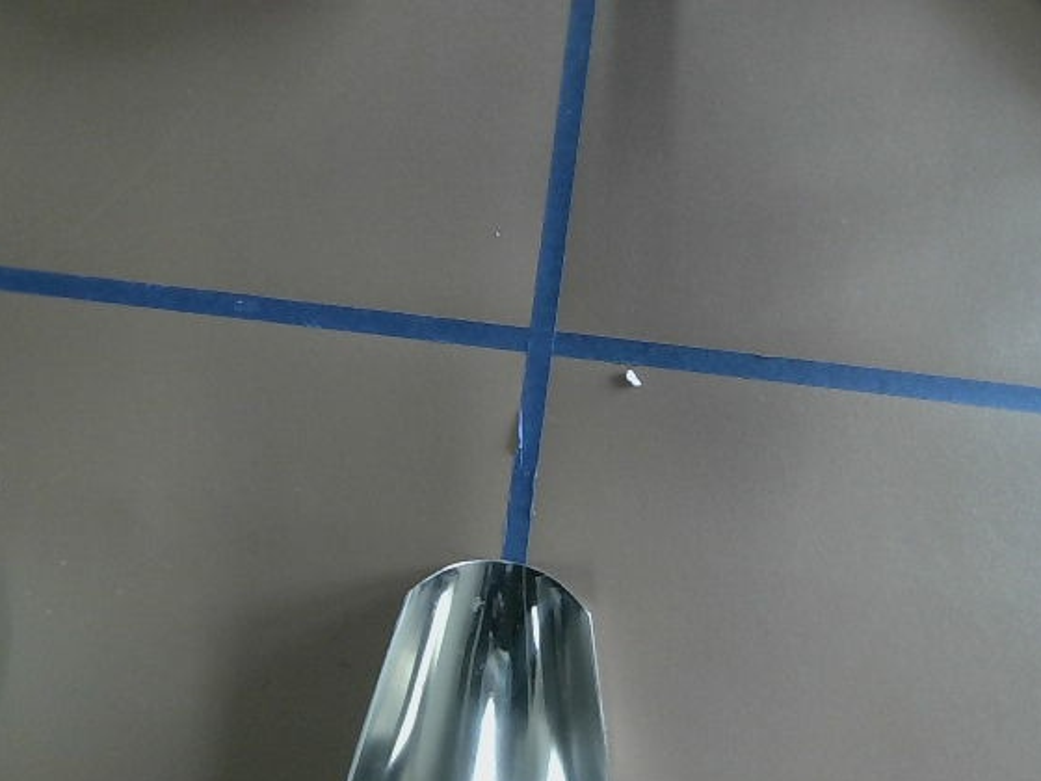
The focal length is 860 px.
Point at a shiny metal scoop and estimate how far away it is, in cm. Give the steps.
Position in the image: (478, 780)
Opposite edges: (365, 727), (603, 727)
Size in pixels = 603 - 365 = 238 px
True size ≈ 8.9 cm
Depth = focal length × true size / size in pixels = 860 × 8.9 / 238 = 32.2 cm
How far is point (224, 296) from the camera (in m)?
0.352
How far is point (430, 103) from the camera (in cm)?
35.4
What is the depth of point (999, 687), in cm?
33.9
